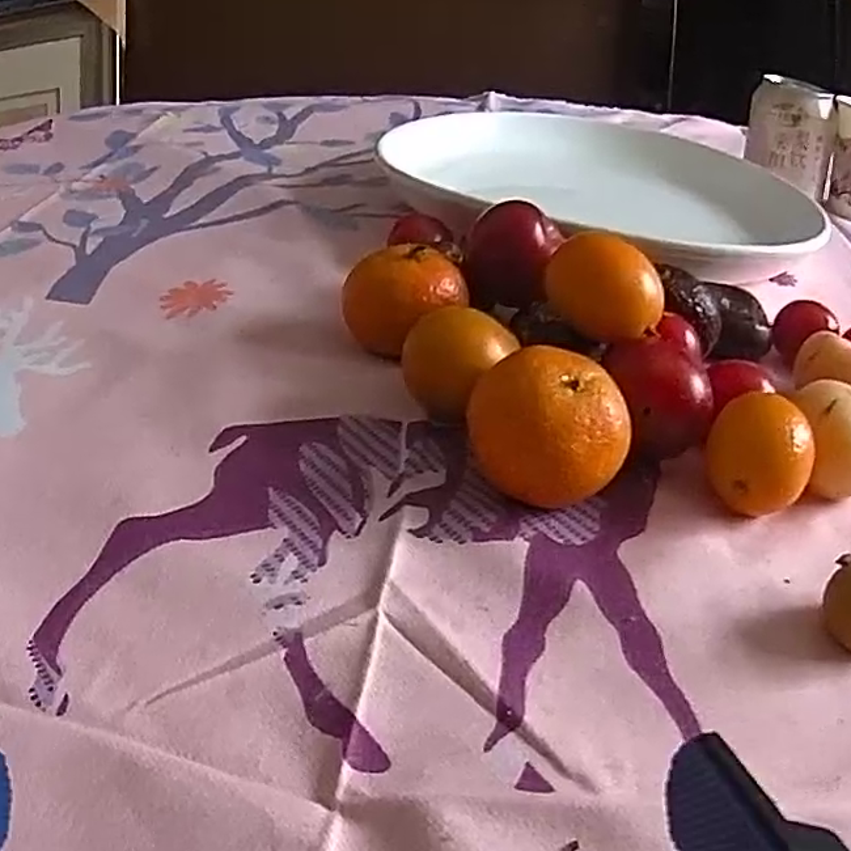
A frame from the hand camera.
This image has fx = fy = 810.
Pushing the white plate at pixel (708, 211) to the large orange at pixel (547, 423) moves it, in depth from the camera, closer
If the white plate at pixel (708, 211) were picked up and set down at the large orange at pixel (547, 423), it would have traveled across the image to the left.
Along the image's vertical axis, the large orange at pixel (547, 423) is displaced from the white plate at pixel (708, 211) in this direction: down.
